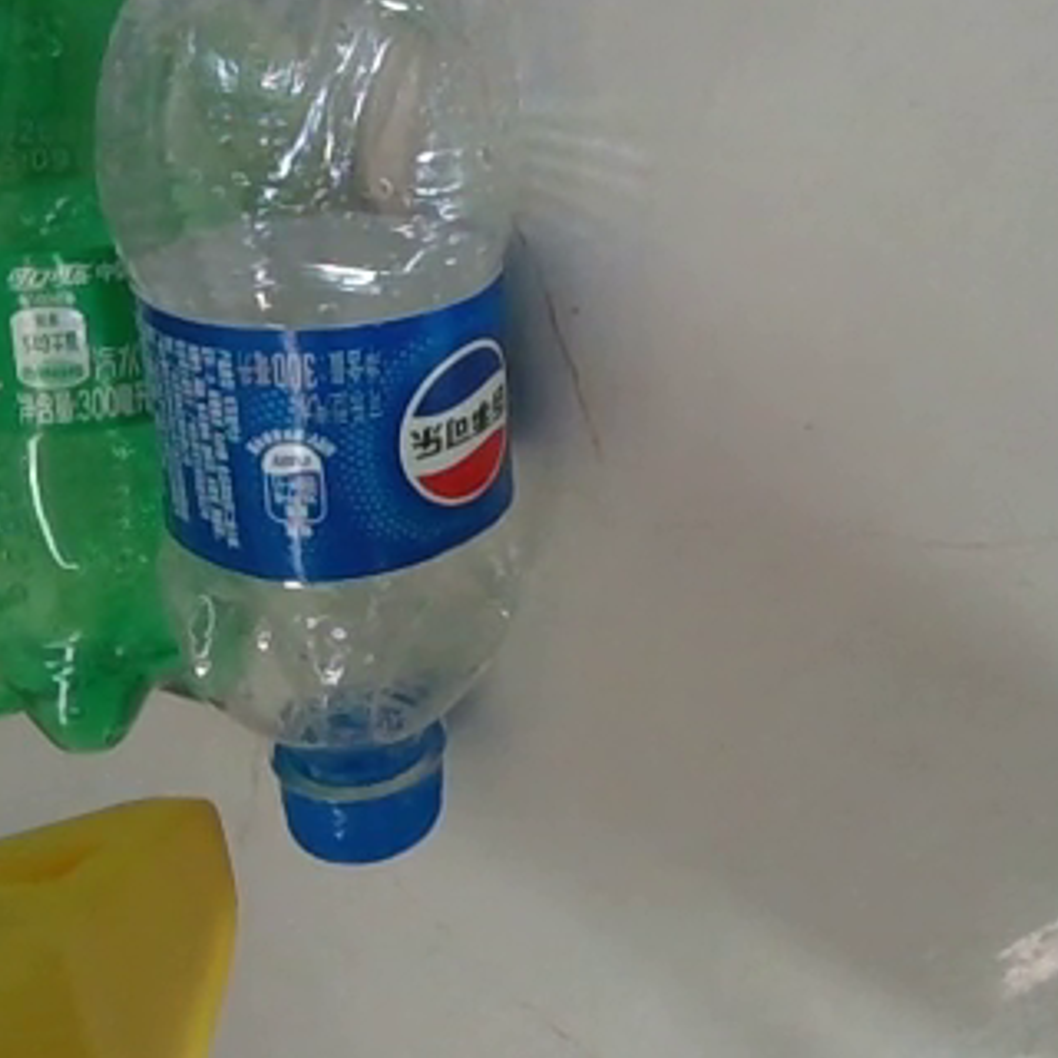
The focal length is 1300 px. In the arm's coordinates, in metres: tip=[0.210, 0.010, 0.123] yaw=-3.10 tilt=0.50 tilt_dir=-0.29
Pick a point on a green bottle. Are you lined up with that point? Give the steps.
Green bottle: at (18, 355)
Where the gripper would land: (1046, 426)
Error right in the picture ≈ -0.150 m
Error up in the picture ≈ 0.004 m
Picture right, in the arm's axes = (cos(yaw), sin(yaw)) = (cos(-3.10), sin(-3.10)) = (-0.999, -0.042)
Picture up, in the arm's axes = (-sin(yaw), cos(yaw)) = (0.042, -0.999)
Move = error right * picture right + error up * picture up = -0.150 * (-0.999, -0.042) + 0.004 * (0.042, -0.999) = (0.150, 0.002) m
Target = tip + move = (0.210, 0.010) + (0.150, 0.002) = (0.360, 0.012) m
Distance to move = sqrt(0.150^2 + 0.002^2) = 0.150 m
Lined up (within 0.02 m)? 0.150 >= 0.02, so no
